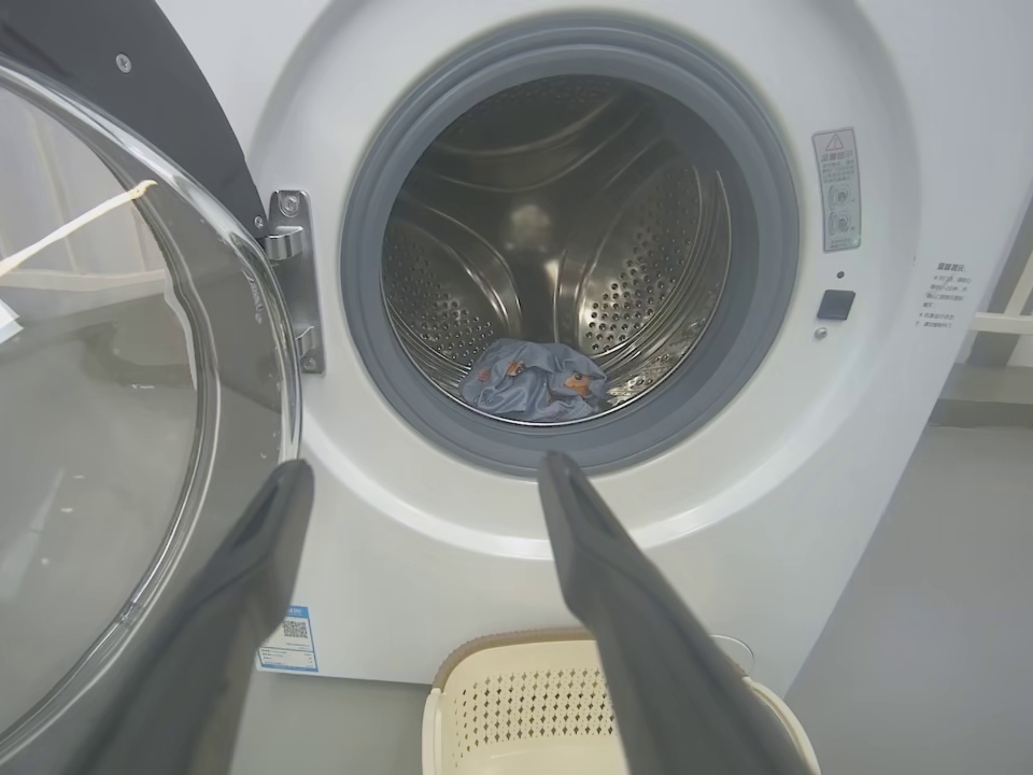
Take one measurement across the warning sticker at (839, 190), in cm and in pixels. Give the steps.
True size ≈ 8.0 cm
Edge pixels: (833, 130), (845, 250)
Size in the image = √((845 − 833)² + (250 − 130)²) = 121 px
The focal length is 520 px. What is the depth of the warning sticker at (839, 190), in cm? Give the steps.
Depth = focal length × true size / size in the image = 520 × 8.0 / 121 = 34.4 cm
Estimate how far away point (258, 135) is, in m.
0.336
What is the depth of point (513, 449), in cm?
44.9
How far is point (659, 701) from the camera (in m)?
0.058
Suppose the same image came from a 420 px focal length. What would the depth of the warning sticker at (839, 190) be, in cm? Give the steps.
Depth = focal length × true size / size in the image = 420 × 8.0 / 121 = 27.8 cm
